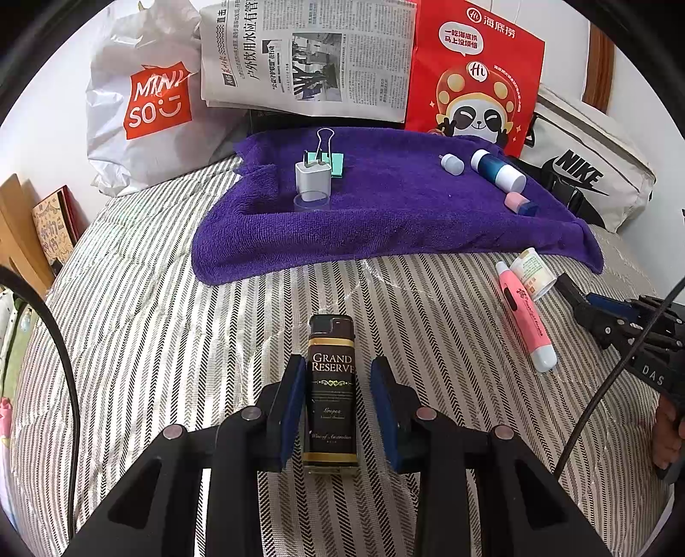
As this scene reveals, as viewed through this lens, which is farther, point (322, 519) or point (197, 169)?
point (197, 169)

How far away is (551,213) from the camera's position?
218 millimetres

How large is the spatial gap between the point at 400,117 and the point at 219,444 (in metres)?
0.388

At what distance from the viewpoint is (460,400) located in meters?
0.116

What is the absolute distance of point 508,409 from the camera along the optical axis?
0.111 metres

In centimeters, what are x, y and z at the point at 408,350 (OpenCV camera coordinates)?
(3.8, 2.8, 13.5)

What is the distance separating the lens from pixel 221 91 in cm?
16.7

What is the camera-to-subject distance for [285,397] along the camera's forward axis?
87 mm

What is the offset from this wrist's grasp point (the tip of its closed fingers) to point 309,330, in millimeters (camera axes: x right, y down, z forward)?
(-15, -17, 12)

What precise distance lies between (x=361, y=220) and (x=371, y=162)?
172mm

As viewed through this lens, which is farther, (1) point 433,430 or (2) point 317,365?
(2) point 317,365

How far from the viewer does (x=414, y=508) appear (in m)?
0.083

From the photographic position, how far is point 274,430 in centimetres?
7.0

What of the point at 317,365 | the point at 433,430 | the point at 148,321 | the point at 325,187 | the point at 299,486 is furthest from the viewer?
the point at 325,187

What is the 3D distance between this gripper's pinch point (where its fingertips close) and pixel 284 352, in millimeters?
28

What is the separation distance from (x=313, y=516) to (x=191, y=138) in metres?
0.357

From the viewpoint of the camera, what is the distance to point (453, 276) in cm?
17.1

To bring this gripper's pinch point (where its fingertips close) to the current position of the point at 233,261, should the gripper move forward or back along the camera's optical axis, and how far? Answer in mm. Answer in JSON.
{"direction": "forward", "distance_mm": 25}

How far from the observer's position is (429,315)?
0.492ft

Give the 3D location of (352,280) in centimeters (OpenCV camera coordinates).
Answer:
(0.9, -1.1, 16.5)

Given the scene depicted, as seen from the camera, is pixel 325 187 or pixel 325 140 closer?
pixel 325 187

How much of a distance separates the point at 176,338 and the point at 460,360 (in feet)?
0.533

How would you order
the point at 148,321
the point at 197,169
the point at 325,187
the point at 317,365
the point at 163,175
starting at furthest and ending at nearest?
the point at 197,169
the point at 163,175
the point at 325,187
the point at 148,321
the point at 317,365

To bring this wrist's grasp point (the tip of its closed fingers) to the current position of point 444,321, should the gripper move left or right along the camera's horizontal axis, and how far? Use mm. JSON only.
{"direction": "right", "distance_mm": 64}

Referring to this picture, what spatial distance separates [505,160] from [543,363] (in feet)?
0.974

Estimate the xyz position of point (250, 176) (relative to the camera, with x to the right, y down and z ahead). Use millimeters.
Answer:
(-64, -89, 171)

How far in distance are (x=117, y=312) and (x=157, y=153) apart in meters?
0.207
